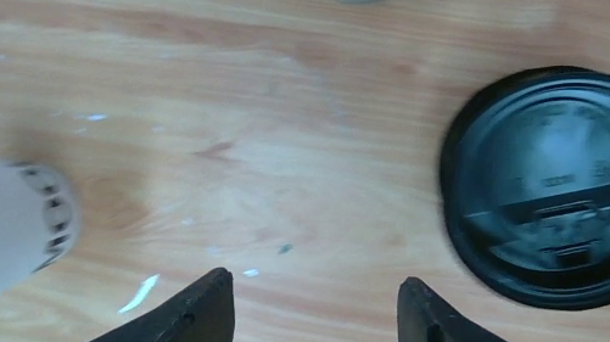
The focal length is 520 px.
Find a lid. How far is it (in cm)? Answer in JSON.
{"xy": [574, 163], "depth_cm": 20.2}
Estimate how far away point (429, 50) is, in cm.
26.7
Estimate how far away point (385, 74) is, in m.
0.27
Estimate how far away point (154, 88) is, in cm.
29.1
